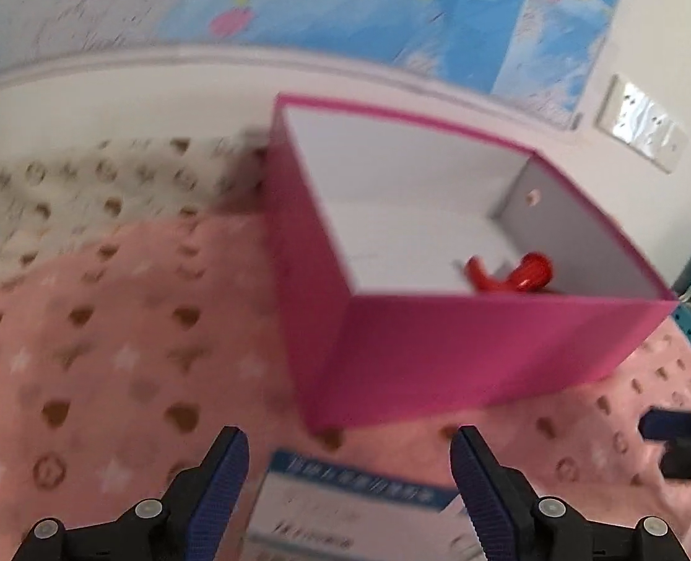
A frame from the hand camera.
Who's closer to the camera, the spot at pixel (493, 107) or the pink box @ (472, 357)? pink box @ (472, 357)
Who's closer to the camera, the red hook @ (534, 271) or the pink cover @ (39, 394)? pink cover
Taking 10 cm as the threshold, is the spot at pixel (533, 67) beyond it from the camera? yep
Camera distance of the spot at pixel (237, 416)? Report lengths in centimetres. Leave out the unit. 18.5
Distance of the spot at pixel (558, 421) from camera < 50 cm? yep
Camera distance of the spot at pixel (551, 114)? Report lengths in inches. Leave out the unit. 14.7
